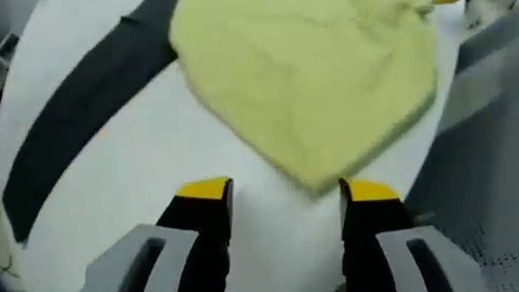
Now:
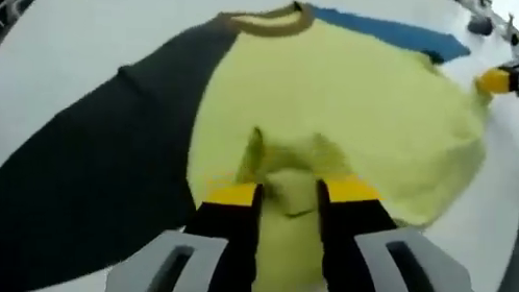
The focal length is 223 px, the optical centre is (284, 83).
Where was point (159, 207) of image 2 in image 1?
[157, 62]
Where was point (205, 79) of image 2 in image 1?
[175, 5]
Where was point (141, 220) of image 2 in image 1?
[146, 73]
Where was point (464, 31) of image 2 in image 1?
out of view
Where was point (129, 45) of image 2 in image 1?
[122, 9]
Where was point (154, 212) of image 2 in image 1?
[154, 66]
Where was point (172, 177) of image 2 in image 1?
[163, 48]
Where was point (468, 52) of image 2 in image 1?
out of view
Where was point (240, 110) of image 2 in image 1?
[197, 11]
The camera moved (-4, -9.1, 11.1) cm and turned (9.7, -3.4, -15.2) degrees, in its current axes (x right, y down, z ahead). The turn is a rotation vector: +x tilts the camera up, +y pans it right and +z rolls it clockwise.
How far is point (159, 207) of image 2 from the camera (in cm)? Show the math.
Match in image 1: (157, 62)
Lens distortion: too large to triangulate
Depth ≈ 10.1 cm
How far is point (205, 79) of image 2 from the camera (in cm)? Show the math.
Match in image 1: (175, 5)
Lens distortion: too large to triangulate
Depth ≈ 18.0 cm
